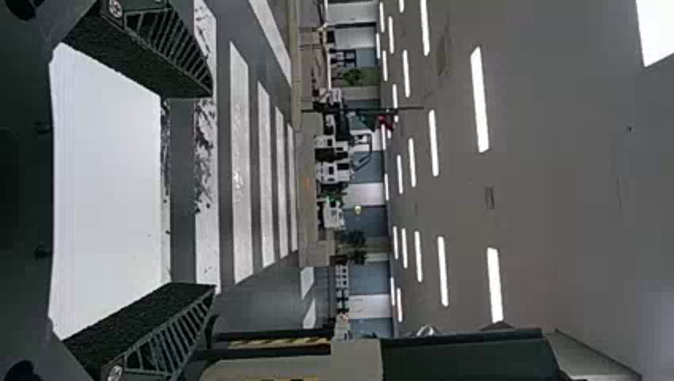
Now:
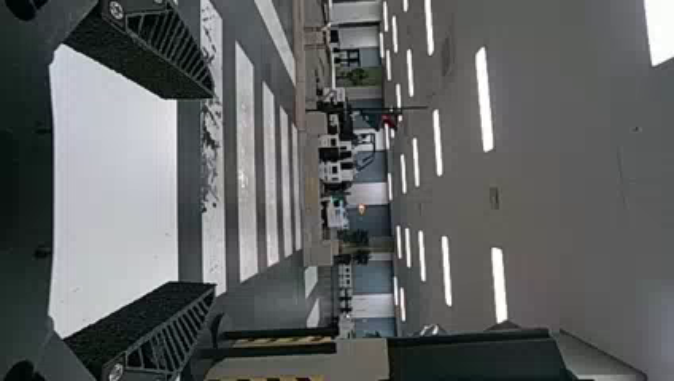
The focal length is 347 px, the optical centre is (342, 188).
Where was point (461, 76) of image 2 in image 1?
[457, 77]
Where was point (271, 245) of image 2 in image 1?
[266, 246]
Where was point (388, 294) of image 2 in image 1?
[385, 294]
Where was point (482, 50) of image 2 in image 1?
[478, 49]
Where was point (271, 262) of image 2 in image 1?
[266, 263]
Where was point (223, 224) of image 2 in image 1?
[217, 225]
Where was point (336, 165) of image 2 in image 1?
[332, 166]
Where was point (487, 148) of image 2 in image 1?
[482, 148]
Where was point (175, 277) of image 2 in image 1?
[168, 278]
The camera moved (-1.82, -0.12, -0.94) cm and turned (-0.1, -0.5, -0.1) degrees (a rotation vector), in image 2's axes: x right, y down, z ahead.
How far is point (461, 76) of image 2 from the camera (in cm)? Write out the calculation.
In image 1: (457, 77)
Lens distortion: small
With the camera's turn undone = (457, 77) rotated by (0.1, 0.5, 0.1) degrees = (461, 76)
Shift in x = 461 − 461 = 0 px, too small to triangulate
Estimated depth ≈ 505.1 cm
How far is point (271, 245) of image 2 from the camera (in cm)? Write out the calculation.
In image 1: (266, 246)
Lens distortion: small
With the camera's turn undone = (266, 246) rotated by (0.1, 0.5, 0.1) degrees = (269, 245)
Shift in x = 269 − 271 = -2 px, too small to triangulate
Estimated depth ≈ 413.8 cm
